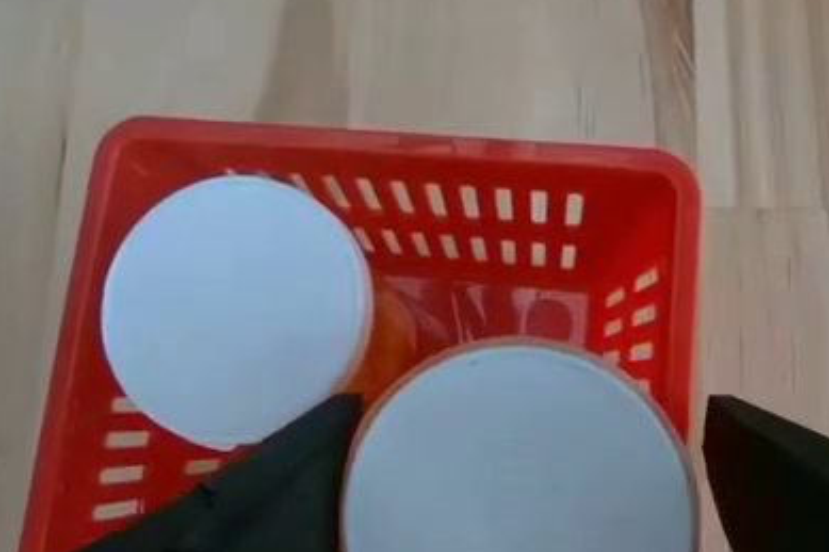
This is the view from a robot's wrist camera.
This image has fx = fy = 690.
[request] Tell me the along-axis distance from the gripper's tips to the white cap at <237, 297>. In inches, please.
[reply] About 0.4 inches, forward only.
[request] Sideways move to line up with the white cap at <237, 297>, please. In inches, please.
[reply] Just about 2.0 inches left.
